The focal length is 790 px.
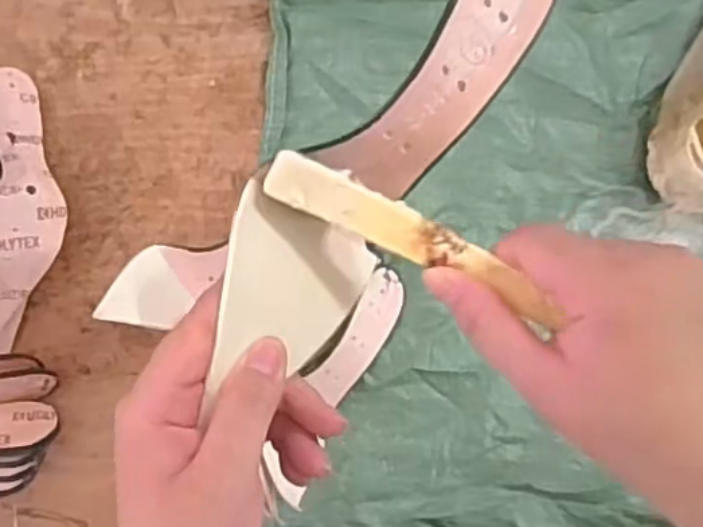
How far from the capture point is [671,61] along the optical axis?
74.7 centimetres

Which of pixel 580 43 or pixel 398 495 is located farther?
pixel 580 43

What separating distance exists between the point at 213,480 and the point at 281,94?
472 millimetres

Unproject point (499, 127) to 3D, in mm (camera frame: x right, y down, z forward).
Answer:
(130, -121, 717)

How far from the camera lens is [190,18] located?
710 mm

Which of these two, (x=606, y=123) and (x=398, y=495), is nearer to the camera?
(x=398, y=495)

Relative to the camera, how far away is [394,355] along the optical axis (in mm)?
674

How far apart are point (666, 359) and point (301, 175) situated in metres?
0.156

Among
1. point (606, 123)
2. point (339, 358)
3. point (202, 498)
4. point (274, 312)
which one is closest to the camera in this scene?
point (202, 498)

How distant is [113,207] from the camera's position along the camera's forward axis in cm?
67.6

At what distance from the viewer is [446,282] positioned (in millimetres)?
322

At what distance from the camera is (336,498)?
2.123 feet

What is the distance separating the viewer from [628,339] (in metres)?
0.296

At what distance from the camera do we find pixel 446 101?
34.8cm

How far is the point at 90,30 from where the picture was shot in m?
0.697

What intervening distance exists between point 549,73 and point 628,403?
1.594 feet

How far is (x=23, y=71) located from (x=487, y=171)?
16.46 inches

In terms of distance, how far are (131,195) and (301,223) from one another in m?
0.381

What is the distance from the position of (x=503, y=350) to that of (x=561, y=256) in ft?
0.138

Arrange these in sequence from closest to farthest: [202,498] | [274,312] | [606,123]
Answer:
[202,498], [274,312], [606,123]

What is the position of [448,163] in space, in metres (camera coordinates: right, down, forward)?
(0.084, -0.088, 0.705)

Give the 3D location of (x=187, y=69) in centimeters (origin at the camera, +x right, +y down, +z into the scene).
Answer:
(-14.8, -17.5, 70.4)

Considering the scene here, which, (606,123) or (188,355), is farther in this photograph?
(606,123)
